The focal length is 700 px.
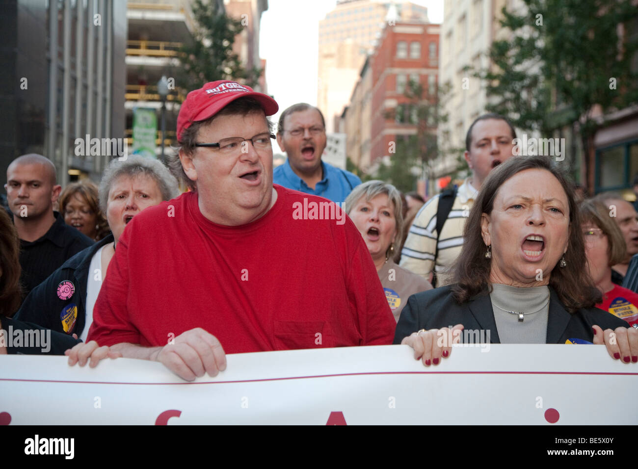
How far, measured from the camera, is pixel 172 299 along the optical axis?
2.76 meters

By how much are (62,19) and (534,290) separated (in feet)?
69.3

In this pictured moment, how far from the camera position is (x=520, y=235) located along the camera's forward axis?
3043 millimetres

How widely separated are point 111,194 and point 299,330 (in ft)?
7.43

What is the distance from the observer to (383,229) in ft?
17.1

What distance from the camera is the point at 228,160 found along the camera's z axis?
2814mm

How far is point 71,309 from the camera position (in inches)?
153

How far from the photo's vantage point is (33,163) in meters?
6.09

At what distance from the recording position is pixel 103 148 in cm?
2170

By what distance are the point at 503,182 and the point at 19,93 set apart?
14.1m

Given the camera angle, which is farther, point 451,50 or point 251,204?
point 451,50

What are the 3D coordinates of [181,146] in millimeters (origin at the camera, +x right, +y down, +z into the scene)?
(-585, -376, 2971)

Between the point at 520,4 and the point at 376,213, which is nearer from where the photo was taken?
the point at 376,213

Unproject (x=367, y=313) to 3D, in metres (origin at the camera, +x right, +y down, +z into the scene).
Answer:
(0.20, 0.33, 2.91)

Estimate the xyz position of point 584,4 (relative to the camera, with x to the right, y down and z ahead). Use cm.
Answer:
(658, -570, 1727)

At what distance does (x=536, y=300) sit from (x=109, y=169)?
2.98 m

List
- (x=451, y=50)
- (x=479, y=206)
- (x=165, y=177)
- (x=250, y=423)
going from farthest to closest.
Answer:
1. (x=451, y=50)
2. (x=165, y=177)
3. (x=479, y=206)
4. (x=250, y=423)

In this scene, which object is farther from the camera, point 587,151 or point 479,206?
point 587,151

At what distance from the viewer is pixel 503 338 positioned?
300cm

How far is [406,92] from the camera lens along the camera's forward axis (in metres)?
39.7

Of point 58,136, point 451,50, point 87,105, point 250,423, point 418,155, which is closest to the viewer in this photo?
point 250,423

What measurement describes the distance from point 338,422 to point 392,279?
2496 mm
